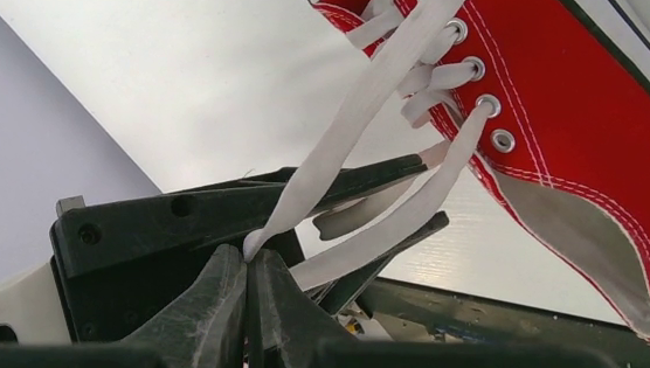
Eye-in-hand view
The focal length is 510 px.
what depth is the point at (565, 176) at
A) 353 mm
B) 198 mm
B
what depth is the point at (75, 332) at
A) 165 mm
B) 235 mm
A
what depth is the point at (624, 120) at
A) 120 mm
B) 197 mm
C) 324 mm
B
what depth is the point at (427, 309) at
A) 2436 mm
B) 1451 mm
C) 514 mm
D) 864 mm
C
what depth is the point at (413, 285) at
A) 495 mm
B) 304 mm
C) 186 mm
A
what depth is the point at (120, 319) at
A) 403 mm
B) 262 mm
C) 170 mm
C
